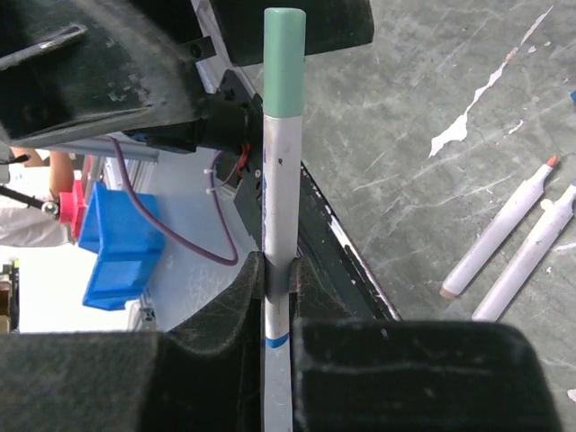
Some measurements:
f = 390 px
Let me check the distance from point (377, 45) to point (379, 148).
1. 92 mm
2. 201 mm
1. 92 mm
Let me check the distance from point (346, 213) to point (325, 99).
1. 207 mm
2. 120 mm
2. 120 mm
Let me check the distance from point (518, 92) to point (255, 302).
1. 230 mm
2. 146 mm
1. 230 mm
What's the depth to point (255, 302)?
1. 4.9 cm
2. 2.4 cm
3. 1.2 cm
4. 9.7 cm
4. 9.7 cm
